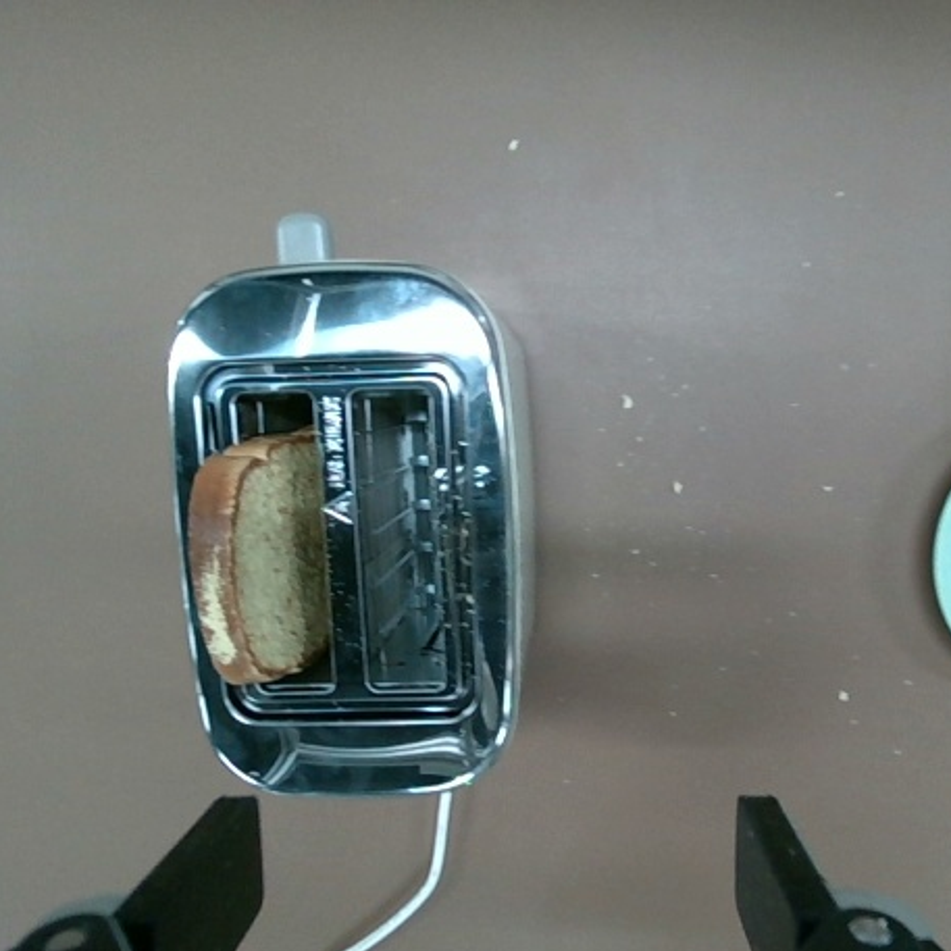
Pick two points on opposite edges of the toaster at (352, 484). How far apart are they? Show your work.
Real size ≈ 24.5 cm
Endpoints: (339, 260), (371, 794)
Size in the image = √((371 - 339)² + (794 - 260)²) = 535 px
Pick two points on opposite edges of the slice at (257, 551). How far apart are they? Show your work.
Real size ≈ 10.4 cm
Endpoints: (250, 439), (265, 680)
Size in the image = √((265 - 250)² + (680 - 439)²) = 241 px
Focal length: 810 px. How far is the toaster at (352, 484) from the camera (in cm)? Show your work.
Depth = focal length · real size / size in the image = 810 · 24.5 / 535 = 37.1 cm
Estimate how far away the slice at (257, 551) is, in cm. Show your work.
Depth = focal length · real size / size in the image = 810 · 10.4 / 241 = 35.0 cm
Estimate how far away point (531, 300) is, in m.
0.524
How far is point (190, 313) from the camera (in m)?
0.350
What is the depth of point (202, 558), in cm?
31.6
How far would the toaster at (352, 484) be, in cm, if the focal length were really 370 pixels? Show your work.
Depth = focal length · real size / size in the image = 370 · 24.5 / 535 = 16.9 cm
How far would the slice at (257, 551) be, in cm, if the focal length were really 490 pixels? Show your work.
Depth = focal length · real size / size in the image = 490 · 10.4 / 241 = 21.1 cm
